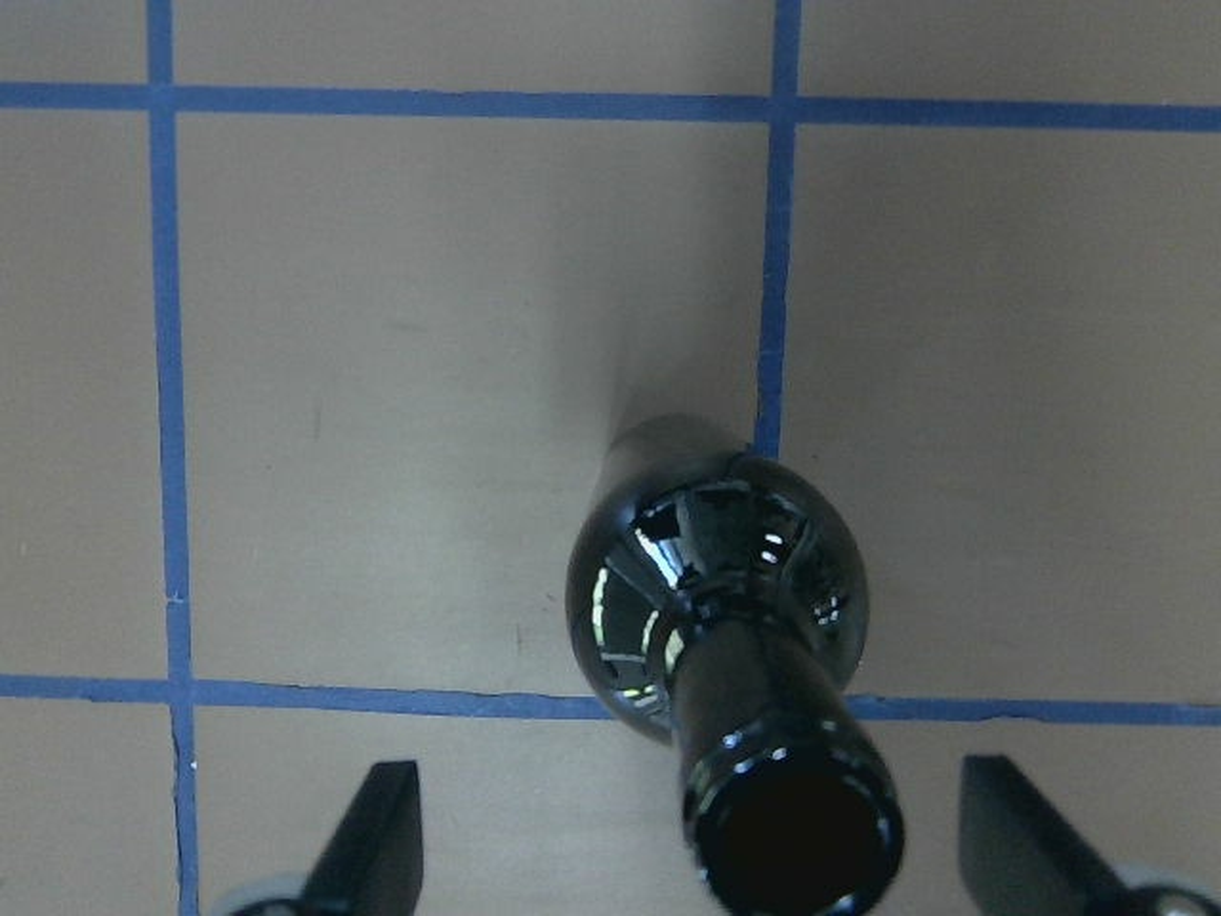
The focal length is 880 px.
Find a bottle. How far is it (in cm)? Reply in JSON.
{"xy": [718, 602], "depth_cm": 17.4}
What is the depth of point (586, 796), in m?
0.375
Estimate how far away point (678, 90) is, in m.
0.337
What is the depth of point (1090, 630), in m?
0.365
